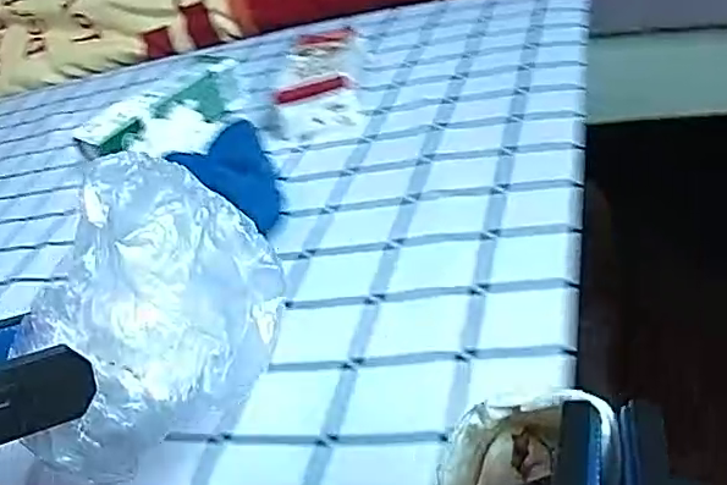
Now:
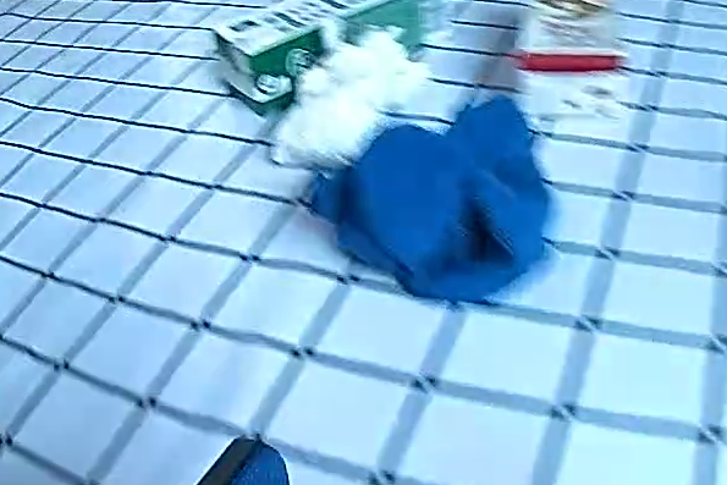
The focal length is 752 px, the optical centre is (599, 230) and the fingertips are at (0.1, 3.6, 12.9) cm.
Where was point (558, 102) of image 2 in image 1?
[309, 122]
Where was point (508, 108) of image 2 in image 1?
[245, 126]
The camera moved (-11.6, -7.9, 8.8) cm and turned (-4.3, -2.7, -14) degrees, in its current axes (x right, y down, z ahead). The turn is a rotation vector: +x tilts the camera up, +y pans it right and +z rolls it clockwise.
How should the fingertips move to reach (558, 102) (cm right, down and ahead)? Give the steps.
Same point in image 1: (309, 122)
Lens distortion: too large to triangulate
Depth by eye ≈ 35.9 cm
Right of the camera = (x − centre x) × depth / focal length = (558 − 599) × 35.9 / 752 = -2.0 cm
Down from the camera = (y − centre y) × depth / focal length = (102 − 230) × 35.9 / 752 = -6.1 cm
From the fingertips = (right, down, depth) − fingertips = (-2.0, -6.1, 35.9) − (0.1, 3.6, 12.9) = (-2.1, -9.7, 23.0) cm
Between the fingers? no
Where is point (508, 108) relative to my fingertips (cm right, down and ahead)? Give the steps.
Same point in image 1: (245, 126)
Lens distortion: too large to triangulate
Depth by eye ≈ 27.7 cm
Right of the camera = (x − centre x) × depth / focal length = (508 − 599) × 27.7 / 752 = -3.4 cm
Down from the camera = (y − centre y) × depth / focal length = (108 − 230) × 27.7 / 752 = -4.5 cm
From the fingertips = (right, down, depth) − fingertips = (-3.4, -4.5, 27.7) − (0.1, 3.6, 12.9) = (-3.5, -8.1, 14.8) cm
Between the fingers? no
